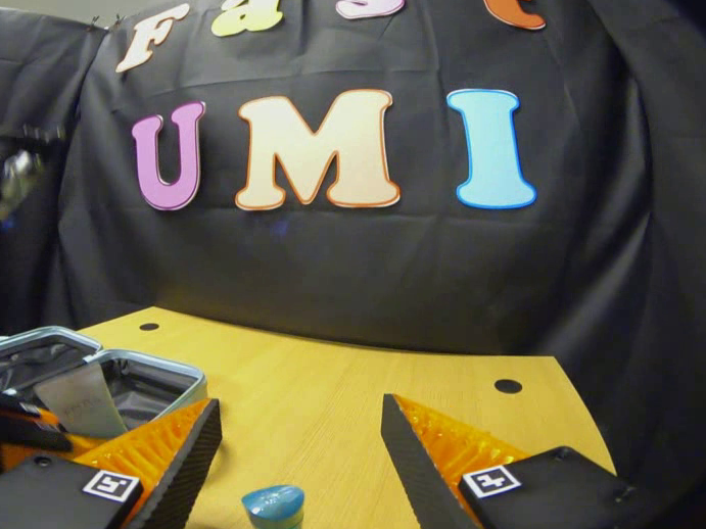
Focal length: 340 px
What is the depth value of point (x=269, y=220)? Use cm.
73.2
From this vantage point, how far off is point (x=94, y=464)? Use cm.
6.3
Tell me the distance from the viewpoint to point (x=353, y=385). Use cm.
56.4
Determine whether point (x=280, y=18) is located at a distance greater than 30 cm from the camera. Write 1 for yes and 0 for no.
1
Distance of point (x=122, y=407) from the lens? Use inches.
14.9
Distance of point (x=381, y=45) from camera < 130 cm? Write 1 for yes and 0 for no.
1
